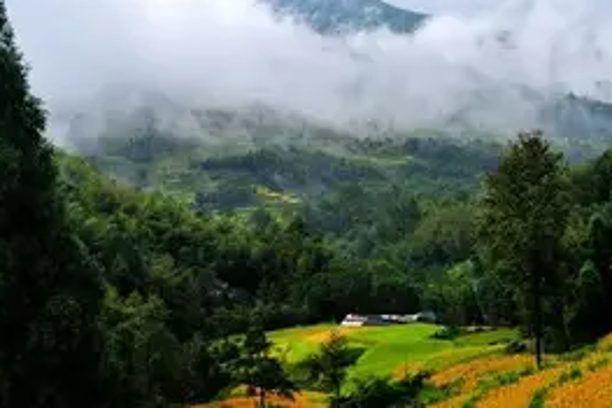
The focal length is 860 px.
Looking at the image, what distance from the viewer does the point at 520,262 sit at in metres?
48.8

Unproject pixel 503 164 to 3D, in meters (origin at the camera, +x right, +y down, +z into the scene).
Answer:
(11.06, -2.19, 47.35)

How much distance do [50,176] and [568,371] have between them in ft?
74.7

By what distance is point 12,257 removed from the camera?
17.4 meters

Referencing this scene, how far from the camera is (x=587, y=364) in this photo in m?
35.2

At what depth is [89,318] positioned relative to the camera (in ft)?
61.2

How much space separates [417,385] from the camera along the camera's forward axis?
176 ft

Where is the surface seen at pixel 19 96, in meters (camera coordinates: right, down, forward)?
(-6.16, -2.31, 18.91)

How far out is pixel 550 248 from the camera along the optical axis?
48.7 m

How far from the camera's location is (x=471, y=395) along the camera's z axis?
3586 centimetres

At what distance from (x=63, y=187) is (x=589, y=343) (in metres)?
48.5

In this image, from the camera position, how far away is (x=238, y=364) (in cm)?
4157

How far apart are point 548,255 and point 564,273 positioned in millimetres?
11240

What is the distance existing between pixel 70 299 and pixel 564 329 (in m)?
50.6

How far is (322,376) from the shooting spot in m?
78.2

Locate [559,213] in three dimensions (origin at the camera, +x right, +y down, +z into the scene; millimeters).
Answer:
(14311, 533, 47712)
